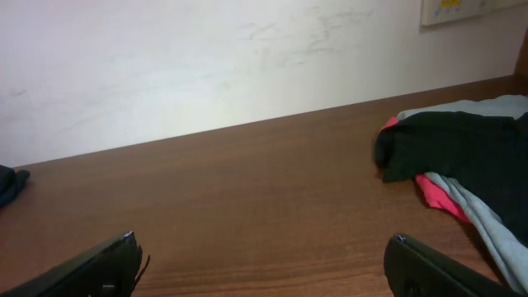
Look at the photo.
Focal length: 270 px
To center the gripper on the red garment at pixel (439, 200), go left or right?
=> right
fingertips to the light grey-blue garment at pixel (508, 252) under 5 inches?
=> no
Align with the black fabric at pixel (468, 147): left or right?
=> right
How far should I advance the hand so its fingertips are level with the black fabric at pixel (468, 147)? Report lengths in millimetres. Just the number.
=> 238
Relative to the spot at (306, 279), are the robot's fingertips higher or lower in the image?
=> higher
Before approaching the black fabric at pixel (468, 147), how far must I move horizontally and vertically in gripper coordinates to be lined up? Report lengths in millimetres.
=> 262 right, then 69 down
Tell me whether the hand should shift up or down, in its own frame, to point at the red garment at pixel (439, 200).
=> down
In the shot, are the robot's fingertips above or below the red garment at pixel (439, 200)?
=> below
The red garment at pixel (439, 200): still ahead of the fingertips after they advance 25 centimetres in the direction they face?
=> no
